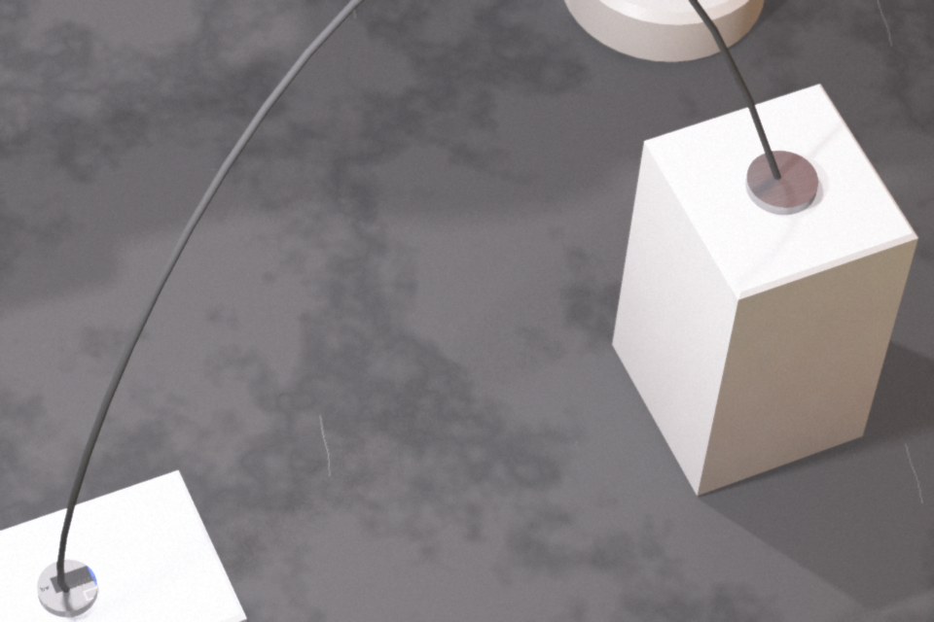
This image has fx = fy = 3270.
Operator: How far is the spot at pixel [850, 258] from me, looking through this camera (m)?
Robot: Approximately 1.29 m.
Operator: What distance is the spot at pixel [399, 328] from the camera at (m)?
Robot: Approximately 1.44 m.
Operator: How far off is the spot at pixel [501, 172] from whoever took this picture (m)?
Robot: Approximately 1.49 m.
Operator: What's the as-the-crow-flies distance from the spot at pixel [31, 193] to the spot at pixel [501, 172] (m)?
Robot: Approximately 0.21 m.
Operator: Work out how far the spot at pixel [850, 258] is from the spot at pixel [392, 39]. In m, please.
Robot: Approximately 0.33 m.
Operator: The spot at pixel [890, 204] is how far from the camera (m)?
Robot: Approximately 1.31 m.
